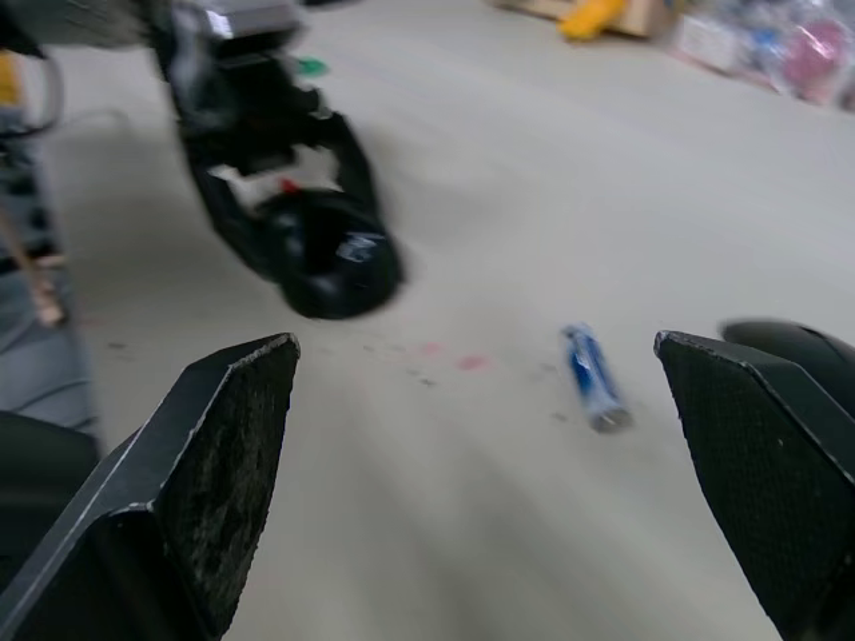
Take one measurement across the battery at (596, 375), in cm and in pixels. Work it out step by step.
True span ≈ 1.4 cm
Endpoints: (576, 384), (608, 370)
Span in the image = sqrt((608 - 576)^2 + (384 - 370)^2) = 35 px
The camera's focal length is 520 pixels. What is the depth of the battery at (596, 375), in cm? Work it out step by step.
Depth = focal length * true span / span in the image = 520 * 1.4 / 35 = 20.8 cm
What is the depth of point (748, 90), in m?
0.55
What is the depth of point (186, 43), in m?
0.24
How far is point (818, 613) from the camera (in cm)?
6.1
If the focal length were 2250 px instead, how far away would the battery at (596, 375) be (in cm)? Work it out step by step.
Depth = focal length * true span / span in the image = 2250 * 1.4 / 35 = 90.0 cm
